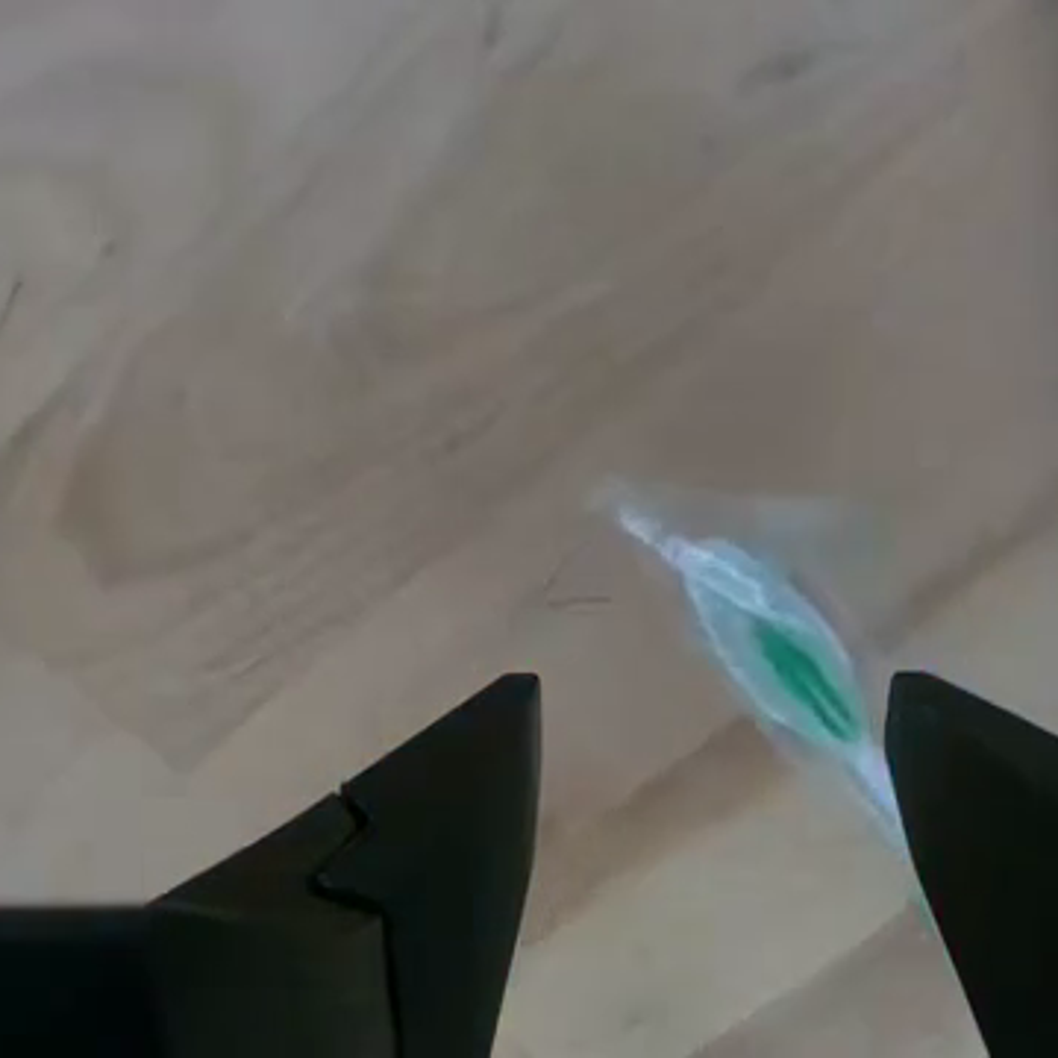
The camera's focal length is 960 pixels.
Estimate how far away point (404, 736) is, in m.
0.138
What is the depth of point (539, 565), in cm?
12.7
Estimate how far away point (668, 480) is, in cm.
12.2
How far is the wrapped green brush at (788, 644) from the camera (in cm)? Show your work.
Actual size ≈ 1.6 cm
Edges: (733, 686), (827, 615)
Apparent size = √((827 − 733)² + (686 − 615)²) = 118 px
Distance from the camera = focal length × actual size / apparent size = 960 × 1.6 / 118 = 13.0 cm
